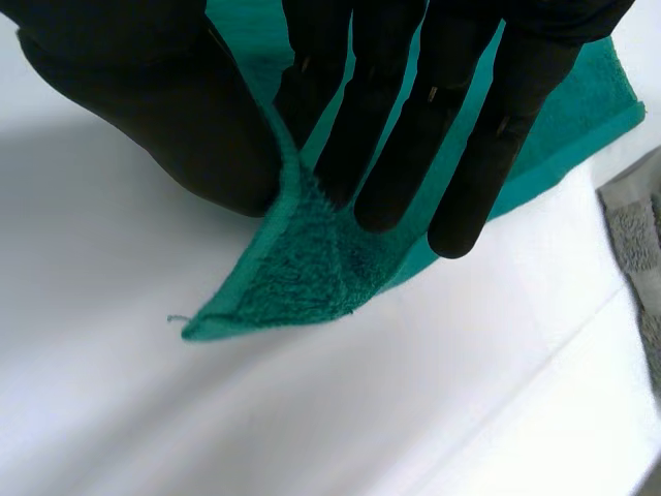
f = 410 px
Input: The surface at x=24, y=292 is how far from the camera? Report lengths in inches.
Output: About 5.5in.
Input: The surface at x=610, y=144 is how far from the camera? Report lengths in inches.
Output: About 12.3in.
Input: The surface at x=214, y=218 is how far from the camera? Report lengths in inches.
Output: About 6.7in.
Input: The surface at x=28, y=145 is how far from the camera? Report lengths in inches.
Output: About 5.7in.
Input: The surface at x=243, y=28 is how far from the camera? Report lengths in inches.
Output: About 7.2in.
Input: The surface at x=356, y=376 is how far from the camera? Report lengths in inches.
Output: About 7.7in.
